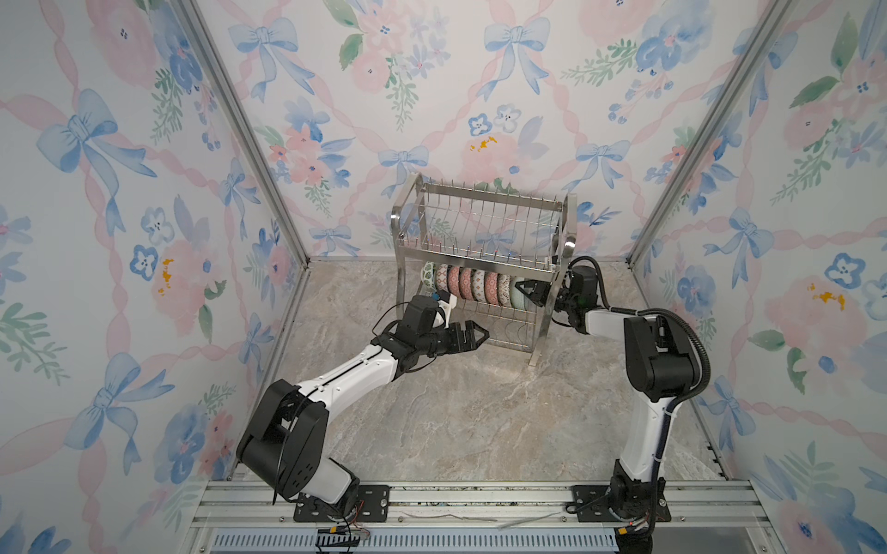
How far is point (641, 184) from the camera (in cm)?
104.2
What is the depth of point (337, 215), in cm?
113.2
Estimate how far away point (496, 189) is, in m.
1.069
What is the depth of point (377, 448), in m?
0.831
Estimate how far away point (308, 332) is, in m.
1.041
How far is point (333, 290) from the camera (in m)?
1.142
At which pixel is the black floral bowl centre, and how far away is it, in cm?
(453, 273), 102.3 cm
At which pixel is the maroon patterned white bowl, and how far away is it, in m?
(504, 280), 1.006 m
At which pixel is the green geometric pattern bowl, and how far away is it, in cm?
(478, 275), 101.7 cm
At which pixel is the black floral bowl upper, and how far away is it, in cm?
(491, 292), 99.9 cm
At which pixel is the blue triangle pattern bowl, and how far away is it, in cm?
(441, 270), 102.7 cm
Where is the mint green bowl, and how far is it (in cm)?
(519, 300), 99.1 cm
